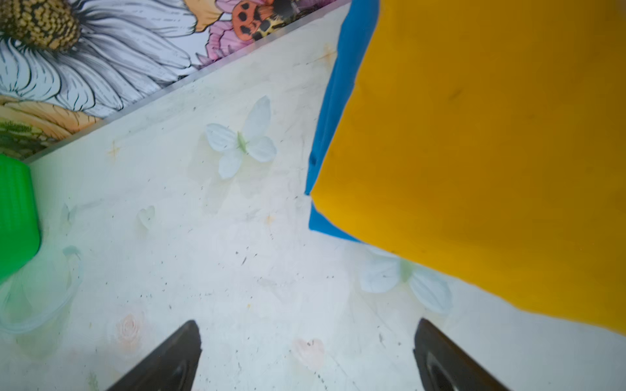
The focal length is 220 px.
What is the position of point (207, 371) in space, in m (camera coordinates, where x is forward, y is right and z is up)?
(0.279, -0.126, -0.195)

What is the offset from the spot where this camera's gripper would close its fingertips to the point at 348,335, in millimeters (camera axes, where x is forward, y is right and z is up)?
(135, 44, -75)

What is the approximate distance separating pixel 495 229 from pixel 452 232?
22 mm

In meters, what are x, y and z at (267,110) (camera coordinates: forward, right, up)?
(0.283, -0.052, 0.117)

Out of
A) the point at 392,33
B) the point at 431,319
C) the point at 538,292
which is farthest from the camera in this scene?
the point at 431,319

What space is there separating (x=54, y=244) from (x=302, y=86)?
1.694 feet

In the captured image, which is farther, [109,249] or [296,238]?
[109,249]

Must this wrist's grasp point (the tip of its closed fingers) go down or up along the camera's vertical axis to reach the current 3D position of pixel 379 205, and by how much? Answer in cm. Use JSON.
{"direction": "up", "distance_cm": 5.1}

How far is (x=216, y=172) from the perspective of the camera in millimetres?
300

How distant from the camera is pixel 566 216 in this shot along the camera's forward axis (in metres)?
0.120

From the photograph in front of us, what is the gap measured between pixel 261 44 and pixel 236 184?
0.602 ft

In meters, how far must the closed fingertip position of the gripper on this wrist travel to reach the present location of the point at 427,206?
0.102

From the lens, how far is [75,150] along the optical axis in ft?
1.325

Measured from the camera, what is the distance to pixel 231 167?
293mm

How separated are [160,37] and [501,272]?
42.9 cm

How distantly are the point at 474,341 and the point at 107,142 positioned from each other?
0.571m

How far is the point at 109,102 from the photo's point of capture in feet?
1.252

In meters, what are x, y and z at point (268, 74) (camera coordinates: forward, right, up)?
(0.287, -0.051, 0.163)

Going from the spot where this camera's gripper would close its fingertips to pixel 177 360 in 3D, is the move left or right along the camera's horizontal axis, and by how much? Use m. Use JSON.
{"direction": "left", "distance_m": 0.044}

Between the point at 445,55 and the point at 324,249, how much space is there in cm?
18.7

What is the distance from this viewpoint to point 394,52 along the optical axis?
0.164 metres

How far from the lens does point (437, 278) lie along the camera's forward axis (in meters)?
0.209

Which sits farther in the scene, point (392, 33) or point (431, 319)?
point (431, 319)

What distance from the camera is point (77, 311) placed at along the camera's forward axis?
366mm

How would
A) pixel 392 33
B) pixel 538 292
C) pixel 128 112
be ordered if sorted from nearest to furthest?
pixel 538 292
pixel 392 33
pixel 128 112

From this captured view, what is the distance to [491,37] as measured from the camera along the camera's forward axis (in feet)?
0.459
